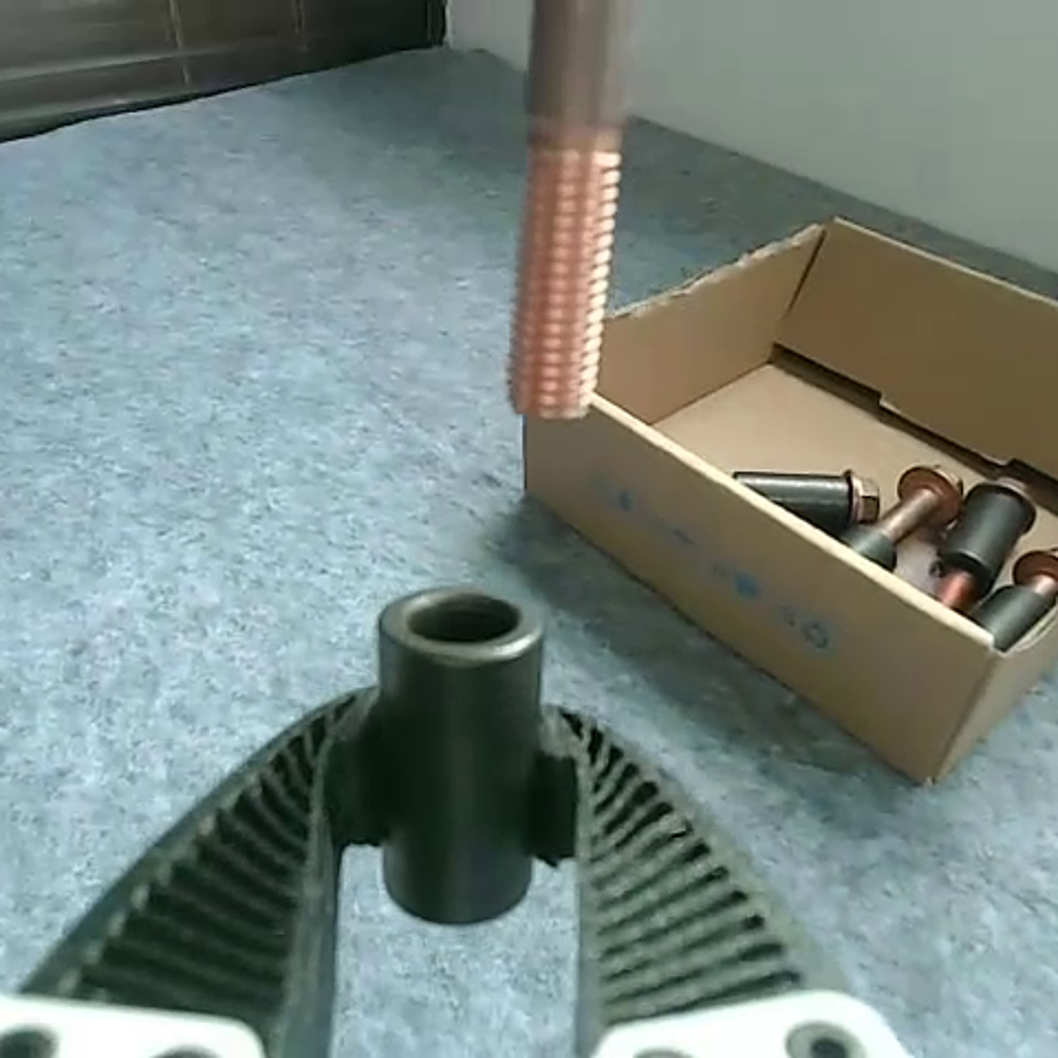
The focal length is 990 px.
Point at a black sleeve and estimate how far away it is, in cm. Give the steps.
Pixel: (461, 750)
Endpoints: (444, 922), (463, 589)
Apparent span = √((463 - 444)² + (922 - 589)²) = 334 px
Physical span ≈ 3.8 cm
Depth = focal length · physical span / apparent span = 990 · 3.8 / 334 = 11.3 cm
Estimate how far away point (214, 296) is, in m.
0.430
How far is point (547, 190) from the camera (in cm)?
9.4
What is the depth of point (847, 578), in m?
0.225
